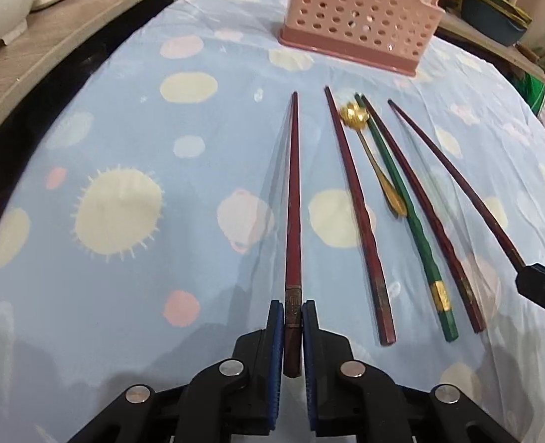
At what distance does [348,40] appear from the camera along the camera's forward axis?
1.016 feet

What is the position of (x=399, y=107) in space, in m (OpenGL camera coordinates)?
(0.129, 0.118, -0.281)

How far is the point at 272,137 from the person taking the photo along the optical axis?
0.753ft

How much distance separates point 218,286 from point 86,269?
0.081 meters

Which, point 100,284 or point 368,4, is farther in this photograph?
point 368,4

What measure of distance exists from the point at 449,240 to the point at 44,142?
33.6 cm

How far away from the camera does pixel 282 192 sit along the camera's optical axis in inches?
7.94

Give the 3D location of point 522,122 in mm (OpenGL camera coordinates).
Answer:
(400, 165, -353)

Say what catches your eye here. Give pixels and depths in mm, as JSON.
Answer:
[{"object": "dark red chopstick", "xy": [292, 204], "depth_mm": 178}]

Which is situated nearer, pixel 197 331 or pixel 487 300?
pixel 197 331

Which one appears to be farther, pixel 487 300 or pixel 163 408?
pixel 487 300

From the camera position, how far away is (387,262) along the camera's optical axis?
0.602 feet

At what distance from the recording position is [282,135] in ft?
0.764

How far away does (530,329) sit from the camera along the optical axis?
6.48 inches

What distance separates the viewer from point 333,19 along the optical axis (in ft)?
0.963

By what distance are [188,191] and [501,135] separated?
14.79 inches

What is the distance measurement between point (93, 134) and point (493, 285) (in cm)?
33.5

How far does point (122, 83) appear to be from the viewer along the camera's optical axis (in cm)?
25.1
